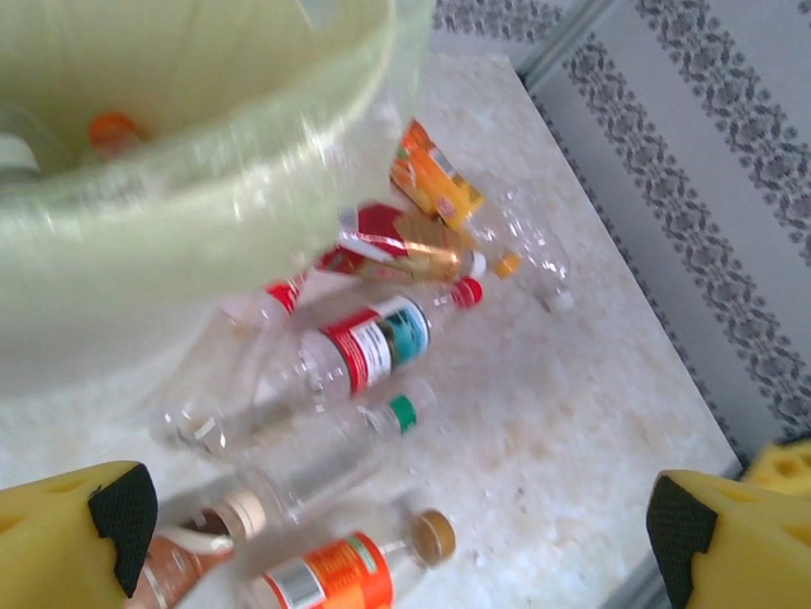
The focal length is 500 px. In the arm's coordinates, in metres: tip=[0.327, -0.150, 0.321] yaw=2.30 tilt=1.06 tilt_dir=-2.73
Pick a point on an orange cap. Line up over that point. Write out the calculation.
Orange cap: pixel (115, 127)
Where the gripper would land: (182, 559)
Error right in the image ~ -0.106 m
Error up in the image ~ 0.254 m
Image right, in the arm's axes = (cos(yaw), sin(yaw)) = (cos(2.30), sin(2.30)) = (-0.666, 0.746)
Image up, in the arm's axes = (-sin(yaw), cos(yaw)) = (-0.746, -0.666)
Move = error right * image right + error up * image up = -0.106 * (-0.666, 0.746) + 0.254 * (-0.746, -0.666) = (-0.119, -0.248) m
New position = tip + move = (0.327, -0.150) + (-0.119, -0.248) = (0.208, -0.398) m
Distance to move = sqrt((-0.119)**2 + (-0.248)**2) = 0.275 m
Already lined up (within 0.02 m)? 0.275 >= 0.02, so no
